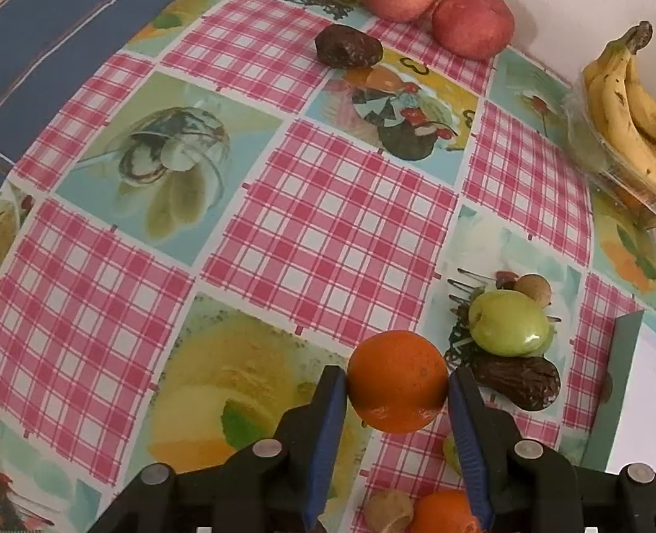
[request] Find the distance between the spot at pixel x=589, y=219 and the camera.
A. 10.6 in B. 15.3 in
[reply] A. 10.6 in
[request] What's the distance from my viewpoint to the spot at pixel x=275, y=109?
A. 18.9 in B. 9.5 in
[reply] B. 9.5 in
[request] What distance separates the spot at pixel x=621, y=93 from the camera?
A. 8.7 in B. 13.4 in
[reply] A. 8.7 in
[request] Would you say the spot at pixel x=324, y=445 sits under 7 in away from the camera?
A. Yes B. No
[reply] A. Yes
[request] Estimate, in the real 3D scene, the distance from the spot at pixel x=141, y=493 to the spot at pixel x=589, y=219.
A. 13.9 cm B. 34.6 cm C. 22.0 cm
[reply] B. 34.6 cm
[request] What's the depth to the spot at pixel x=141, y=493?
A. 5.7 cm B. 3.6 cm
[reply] A. 5.7 cm
